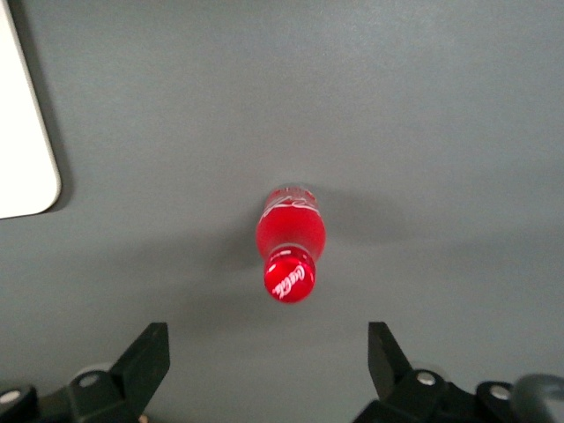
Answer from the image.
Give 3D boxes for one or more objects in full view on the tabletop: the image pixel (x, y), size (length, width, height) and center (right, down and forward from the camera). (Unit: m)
- red bottle: [265, 236]; [0.047, 0.038, 0.169]; [0.006, 0.009, 0.260] m

